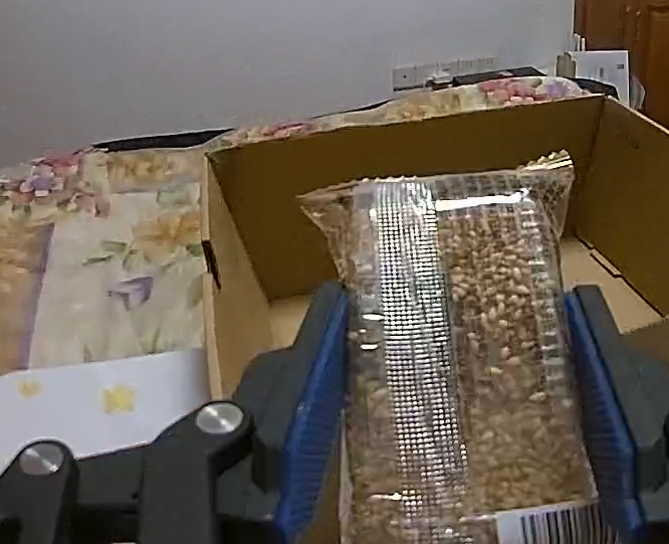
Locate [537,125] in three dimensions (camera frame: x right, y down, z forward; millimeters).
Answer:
(147, -105, 423)

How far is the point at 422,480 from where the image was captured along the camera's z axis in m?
0.099

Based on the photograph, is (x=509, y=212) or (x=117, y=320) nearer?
(x=509, y=212)

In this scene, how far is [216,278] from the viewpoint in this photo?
0.296 meters

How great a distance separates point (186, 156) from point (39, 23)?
962mm

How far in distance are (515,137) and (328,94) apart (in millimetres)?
1768

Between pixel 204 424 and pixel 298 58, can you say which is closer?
pixel 204 424

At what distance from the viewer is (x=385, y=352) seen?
0.361ft

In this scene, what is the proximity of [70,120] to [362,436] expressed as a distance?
2.136 metres

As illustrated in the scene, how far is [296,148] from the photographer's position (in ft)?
1.312

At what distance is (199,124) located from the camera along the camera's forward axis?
6.798 ft

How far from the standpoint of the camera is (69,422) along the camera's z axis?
0.371 meters

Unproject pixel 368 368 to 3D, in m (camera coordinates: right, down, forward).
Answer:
(0.006, 0.017, 0.109)

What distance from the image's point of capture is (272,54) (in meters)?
1.984

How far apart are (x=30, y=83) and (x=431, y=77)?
4.727 feet

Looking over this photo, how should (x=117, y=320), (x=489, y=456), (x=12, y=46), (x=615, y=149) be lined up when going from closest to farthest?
(x=489, y=456)
(x=615, y=149)
(x=117, y=320)
(x=12, y=46)

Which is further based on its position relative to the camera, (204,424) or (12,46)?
(12,46)

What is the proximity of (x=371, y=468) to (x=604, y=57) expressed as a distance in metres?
2.156

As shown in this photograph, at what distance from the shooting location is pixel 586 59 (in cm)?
193.7

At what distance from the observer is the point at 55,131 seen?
1.970 metres

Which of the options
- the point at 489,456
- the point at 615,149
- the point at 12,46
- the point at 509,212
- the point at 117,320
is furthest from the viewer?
the point at 12,46

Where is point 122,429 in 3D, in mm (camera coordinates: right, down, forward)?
(-135, 103, 366)
